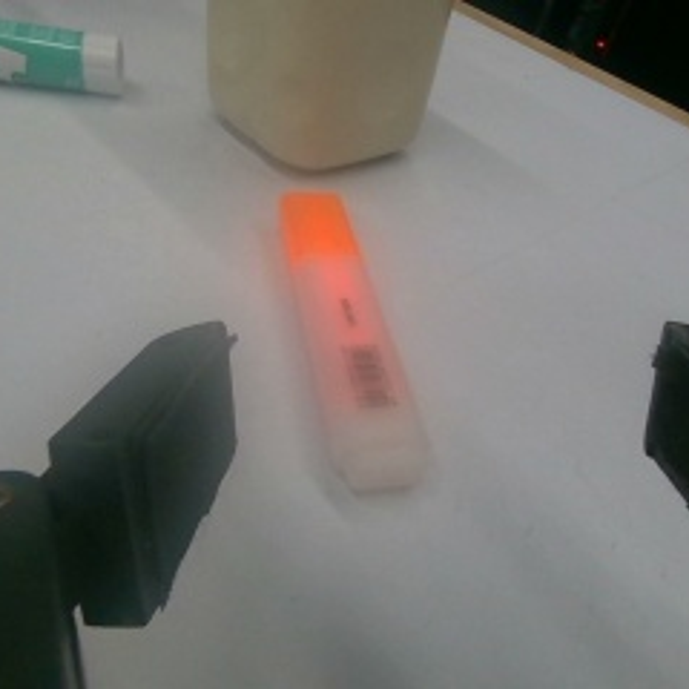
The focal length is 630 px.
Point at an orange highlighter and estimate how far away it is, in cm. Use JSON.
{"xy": [351, 337], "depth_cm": 17.9}
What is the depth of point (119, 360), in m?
0.175
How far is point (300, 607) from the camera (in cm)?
13.7
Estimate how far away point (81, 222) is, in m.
0.215
